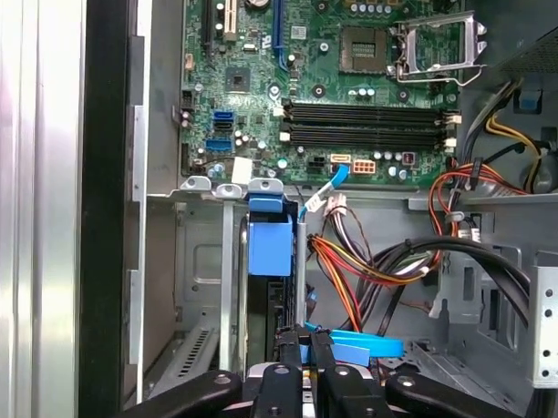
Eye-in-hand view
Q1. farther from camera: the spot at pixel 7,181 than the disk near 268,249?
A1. Yes.

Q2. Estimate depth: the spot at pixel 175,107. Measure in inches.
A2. 12 inches.

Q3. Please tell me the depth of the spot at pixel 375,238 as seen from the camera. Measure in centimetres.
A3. 33 centimetres.

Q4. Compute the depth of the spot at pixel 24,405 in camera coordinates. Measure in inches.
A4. 13 inches.

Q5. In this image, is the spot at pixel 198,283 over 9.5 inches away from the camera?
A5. Yes.

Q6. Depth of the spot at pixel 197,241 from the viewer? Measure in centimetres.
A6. 33 centimetres.

